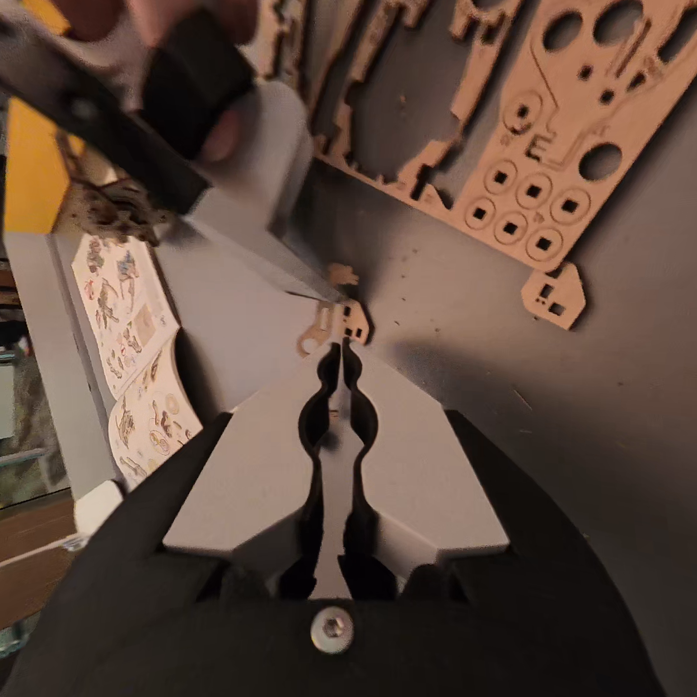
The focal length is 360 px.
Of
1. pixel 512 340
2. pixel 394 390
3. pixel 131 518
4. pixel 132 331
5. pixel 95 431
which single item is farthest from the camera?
pixel 95 431

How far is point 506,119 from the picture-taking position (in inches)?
4.96

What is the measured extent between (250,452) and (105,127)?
10.7 centimetres

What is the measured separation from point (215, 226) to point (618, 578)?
18.2 centimetres

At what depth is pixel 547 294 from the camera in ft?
0.412

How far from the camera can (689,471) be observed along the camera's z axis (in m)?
0.105

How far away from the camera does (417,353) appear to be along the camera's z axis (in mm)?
155

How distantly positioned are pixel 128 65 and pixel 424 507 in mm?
166

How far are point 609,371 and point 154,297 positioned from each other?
28.3 cm

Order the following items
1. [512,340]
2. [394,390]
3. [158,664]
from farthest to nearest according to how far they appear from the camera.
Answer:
1. [512,340]
2. [394,390]
3. [158,664]

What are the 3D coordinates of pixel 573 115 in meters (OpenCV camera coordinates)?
(0.067, -0.068, 0.115)

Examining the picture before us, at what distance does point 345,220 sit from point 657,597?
0.180 metres

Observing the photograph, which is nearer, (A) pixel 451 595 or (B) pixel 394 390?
(A) pixel 451 595

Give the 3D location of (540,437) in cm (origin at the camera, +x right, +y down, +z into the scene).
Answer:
(6.8, 3.3, 12.8)

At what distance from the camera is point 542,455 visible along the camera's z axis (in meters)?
0.128

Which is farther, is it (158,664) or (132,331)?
(132,331)

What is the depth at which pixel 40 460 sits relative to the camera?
317.2cm

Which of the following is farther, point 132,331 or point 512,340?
point 132,331

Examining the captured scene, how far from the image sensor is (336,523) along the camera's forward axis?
0.612 feet

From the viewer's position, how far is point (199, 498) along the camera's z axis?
0.232 feet

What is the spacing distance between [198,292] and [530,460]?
218 millimetres

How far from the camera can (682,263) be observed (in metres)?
0.105

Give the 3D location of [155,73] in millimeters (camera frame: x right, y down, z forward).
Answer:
(-59, -82, 117)
